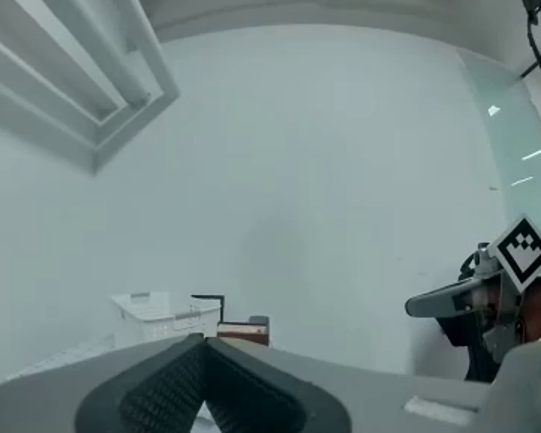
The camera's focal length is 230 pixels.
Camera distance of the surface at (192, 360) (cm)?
8.6 cm

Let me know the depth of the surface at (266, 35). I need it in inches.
49.7 in

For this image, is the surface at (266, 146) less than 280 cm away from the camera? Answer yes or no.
yes

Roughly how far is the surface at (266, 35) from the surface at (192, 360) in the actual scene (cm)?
169.2 cm

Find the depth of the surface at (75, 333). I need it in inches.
30.2 in

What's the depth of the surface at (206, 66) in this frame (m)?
1.197 m

